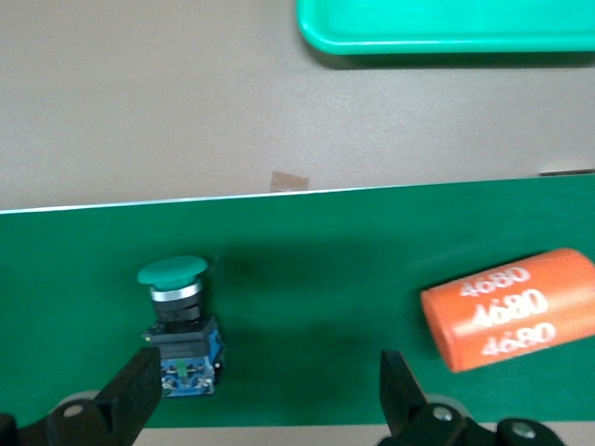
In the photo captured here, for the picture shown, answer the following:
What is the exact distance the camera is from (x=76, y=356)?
0.796 feet

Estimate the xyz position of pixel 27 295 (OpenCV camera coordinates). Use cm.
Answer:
(-17.4, 4.7, 24.0)

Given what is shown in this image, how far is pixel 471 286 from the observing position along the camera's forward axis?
8.14 inches

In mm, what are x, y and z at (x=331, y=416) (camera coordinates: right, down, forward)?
(21, 122, 235)

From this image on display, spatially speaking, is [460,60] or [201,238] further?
[460,60]

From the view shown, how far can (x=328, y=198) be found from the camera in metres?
0.222

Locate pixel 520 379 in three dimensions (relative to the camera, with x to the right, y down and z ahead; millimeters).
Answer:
(135, 95, 224)

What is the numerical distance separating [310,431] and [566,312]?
0.722 feet

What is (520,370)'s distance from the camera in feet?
0.734

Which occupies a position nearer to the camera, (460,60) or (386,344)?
(386,344)

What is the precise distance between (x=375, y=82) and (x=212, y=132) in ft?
0.429

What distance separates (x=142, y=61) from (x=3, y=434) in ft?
0.887

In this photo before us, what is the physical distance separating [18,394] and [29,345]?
0.035 metres

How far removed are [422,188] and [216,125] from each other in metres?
0.165

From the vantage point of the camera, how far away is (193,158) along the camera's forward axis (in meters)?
0.297

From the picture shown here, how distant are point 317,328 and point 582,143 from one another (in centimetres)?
23.8

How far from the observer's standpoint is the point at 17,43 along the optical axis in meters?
0.297

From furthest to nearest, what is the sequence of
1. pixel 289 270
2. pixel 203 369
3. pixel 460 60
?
pixel 460 60 > pixel 289 270 > pixel 203 369

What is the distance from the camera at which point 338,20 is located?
0.906ft

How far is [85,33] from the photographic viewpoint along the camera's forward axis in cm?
29.2

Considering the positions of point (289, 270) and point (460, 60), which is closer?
point (289, 270)

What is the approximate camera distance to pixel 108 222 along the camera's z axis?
23.2cm

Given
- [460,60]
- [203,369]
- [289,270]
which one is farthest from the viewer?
[460,60]
